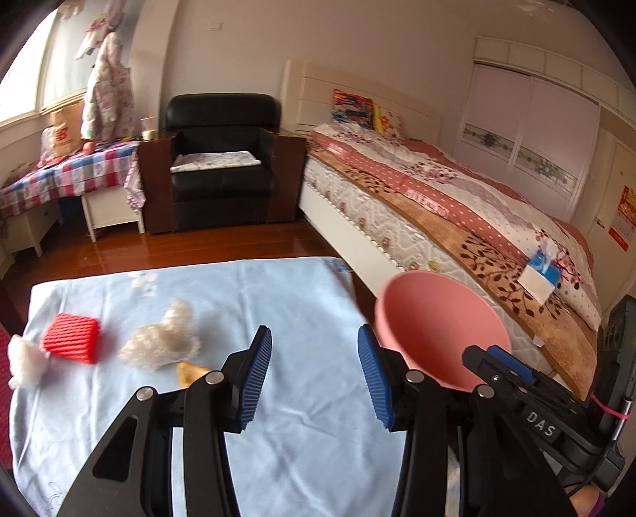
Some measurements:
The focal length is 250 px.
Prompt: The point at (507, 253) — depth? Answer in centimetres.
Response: 54.4 centimetres

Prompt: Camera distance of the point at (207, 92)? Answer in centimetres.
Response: 132.0 centimetres

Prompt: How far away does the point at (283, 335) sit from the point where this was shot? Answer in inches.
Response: 11.2 inches

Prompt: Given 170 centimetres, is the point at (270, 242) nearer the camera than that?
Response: Yes

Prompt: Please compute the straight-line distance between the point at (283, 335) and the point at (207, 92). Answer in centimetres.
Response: 189.5 centimetres

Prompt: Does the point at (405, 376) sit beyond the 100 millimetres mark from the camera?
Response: No

